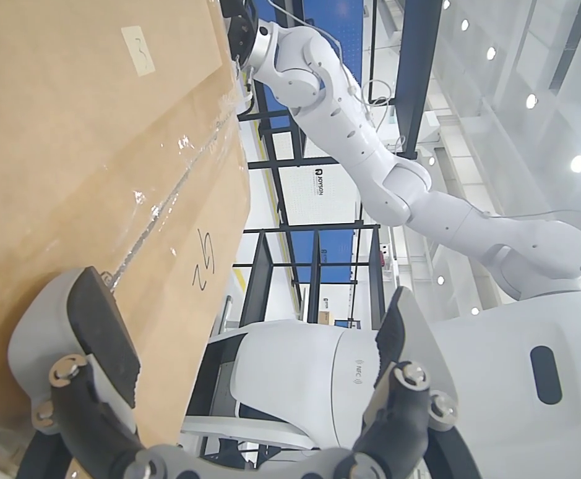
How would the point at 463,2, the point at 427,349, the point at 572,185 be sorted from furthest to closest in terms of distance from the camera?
the point at 463,2 > the point at 572,185 > the point at 427,349

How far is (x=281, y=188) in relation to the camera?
3.527 meters

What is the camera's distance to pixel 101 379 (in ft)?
0.204

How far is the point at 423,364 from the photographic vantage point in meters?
0.090

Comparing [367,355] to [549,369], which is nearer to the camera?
[549,369]

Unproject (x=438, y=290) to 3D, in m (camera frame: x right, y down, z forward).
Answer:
(2.040, 0.711, 4.266)

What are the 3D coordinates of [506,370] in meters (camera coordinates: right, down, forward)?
(0.268, 0.161, 0.371)

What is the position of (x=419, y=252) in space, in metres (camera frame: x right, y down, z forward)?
(1.885, 0.200, 4.613)

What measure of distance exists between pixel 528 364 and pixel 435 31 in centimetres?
72.9

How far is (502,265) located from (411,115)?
52.4 centimetres

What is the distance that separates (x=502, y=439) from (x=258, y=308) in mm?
1416

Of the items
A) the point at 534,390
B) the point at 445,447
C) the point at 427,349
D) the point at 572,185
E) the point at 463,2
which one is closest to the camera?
the point at 445,447

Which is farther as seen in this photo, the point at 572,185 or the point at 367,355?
the point at 572,185

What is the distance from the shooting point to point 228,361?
71.0 centimetres

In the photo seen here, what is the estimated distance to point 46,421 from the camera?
0.197ft

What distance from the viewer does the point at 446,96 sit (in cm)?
508.1

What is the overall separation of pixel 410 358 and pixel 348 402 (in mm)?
405

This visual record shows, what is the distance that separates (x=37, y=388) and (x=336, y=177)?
11.545 ft

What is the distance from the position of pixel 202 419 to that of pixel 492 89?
605.5 centimetres

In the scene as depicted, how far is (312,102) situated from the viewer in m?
0.527

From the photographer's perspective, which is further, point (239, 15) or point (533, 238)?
point (533, 238)

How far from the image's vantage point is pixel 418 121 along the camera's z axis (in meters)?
0.910

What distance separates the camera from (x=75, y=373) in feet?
0.196
